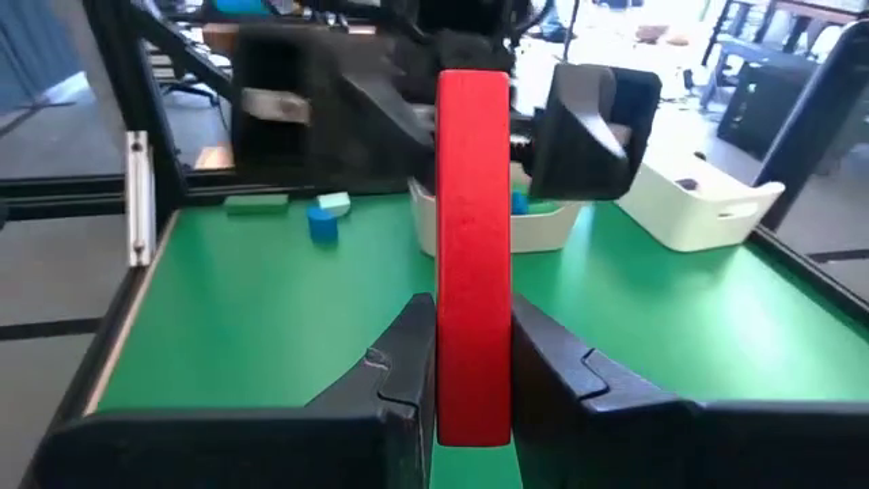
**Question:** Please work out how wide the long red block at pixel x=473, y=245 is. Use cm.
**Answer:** 1.5 cm.

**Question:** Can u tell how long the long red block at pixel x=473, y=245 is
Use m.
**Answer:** 0.078 m.

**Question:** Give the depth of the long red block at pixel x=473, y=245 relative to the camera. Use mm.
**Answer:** 91 mm.

